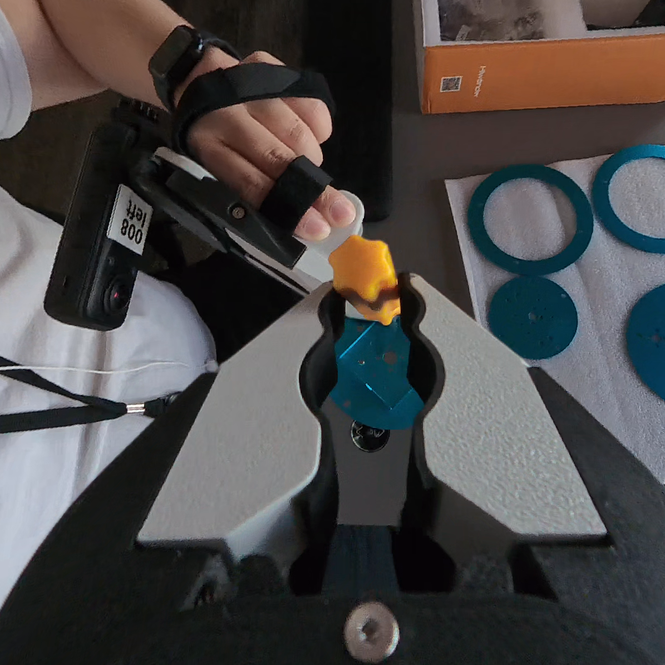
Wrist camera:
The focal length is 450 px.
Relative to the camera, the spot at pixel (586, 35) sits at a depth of 14.5 inches.
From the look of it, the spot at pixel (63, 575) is 2.5 inches from the camera.
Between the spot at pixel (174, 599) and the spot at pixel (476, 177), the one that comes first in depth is the spot at pixel (174, 599).
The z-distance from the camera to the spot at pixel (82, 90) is 16.7 inches.
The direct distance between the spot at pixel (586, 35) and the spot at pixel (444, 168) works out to 6.5 inches.
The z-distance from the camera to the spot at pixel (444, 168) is 17.7 inches.
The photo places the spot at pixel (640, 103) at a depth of 17.2 inches.
